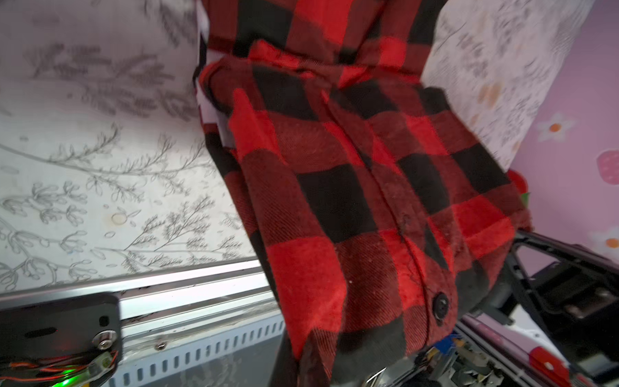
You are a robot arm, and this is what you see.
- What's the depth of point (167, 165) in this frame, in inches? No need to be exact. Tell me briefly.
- From the viewpoint of this photo, point (167, 165) is 7 inches away.
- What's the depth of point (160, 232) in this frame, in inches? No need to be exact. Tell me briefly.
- From the viewpoint of this photo, point (160, 232) is 7 inches away.
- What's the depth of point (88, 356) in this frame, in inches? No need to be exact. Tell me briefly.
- From the viewpoint of this photo, point (88, 356) is 7 inches away.
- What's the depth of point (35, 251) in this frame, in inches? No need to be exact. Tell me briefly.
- From the viewpoint of this photo, point (35, 251) is 6 inches away.
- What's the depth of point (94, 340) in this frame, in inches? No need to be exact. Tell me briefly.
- From the viewpoint of this photo, point (94, 340) is 7 inches away.
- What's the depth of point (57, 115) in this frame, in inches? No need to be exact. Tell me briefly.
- From the viewpoint of this photo, point (57, 115) is 5 inches away.
